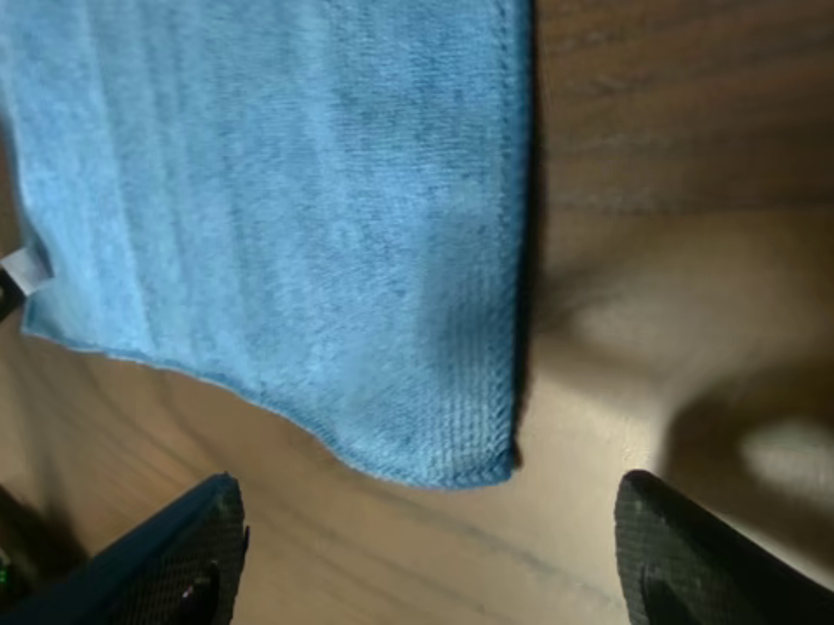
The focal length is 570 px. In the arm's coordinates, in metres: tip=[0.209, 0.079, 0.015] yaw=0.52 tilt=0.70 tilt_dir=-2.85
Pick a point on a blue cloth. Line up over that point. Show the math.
Blue cloth: pixel (266, 146)
Spot straight below the gripper: (506, 453)
Gap right in the image ≈ -0.076 m
Gap up in the image ≈ 0.060 m
Image right, in the arm's axes = (cos(yaw), sin(yaw)) = (cos(0.52), sin(0.52)) = (0.868, 0.497)
Image up, in the arm's axes = (-sin(yaw), cos(yaw)) = (-0.497, 0.868)
Move = gap right × image right + gap up × image up = -0.076 × (0.868, 0.497) + 0.060 × (-0.497, 0.868) = (-0.096, 0.014) m
Goal = tip + move = (0.209, 0.079) + (-0.096, 0.014) = (0.113, 0.093) m
Distance to move = √((-0.096)² + 0.014²) = 0.097 m
Lined up to begin with (within 0.02 m)? 0.097 ≥ 0.02, so no
